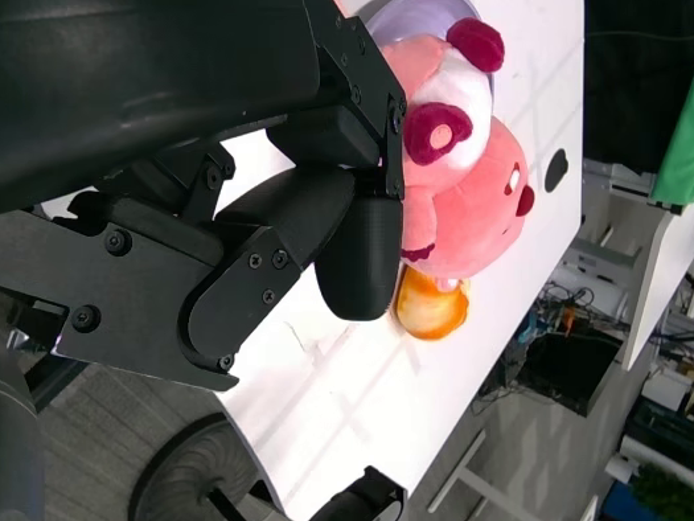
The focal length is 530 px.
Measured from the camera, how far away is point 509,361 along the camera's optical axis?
160.5 centimetres

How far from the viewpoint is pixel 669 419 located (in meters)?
6.780

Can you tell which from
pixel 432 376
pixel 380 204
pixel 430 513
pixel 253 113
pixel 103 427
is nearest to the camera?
pixel 253 113

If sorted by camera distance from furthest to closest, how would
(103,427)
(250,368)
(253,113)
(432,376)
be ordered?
(103,427), (432,376), (250,368), (253,113)

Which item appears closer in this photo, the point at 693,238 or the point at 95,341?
the point at 95,341

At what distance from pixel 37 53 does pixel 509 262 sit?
682 millimetres

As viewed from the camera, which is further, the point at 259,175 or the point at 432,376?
the point at 432,376

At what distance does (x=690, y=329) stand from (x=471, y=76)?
10.202 feet

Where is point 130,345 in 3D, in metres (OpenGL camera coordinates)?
(-0.037, -0.014, -0.088)

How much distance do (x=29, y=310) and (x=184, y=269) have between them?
26mm

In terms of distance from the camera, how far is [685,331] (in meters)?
2.823

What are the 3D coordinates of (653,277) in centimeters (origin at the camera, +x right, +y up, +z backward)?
(73.4, -3.9, -127.6)

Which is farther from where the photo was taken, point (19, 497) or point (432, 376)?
point (432, 376)

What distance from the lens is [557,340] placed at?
324.8 cm

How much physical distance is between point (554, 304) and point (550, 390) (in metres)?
0.608

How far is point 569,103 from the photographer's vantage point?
2.172ft

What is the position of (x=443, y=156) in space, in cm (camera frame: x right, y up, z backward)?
(5.1, 5.5, -27.7)

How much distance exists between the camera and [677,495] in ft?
20.908

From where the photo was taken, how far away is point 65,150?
0.059m

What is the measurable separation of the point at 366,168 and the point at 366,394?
1.322 feet

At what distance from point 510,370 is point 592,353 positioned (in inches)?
69.74

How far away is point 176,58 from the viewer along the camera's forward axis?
0.215 feet

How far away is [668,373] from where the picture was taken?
715.2cm
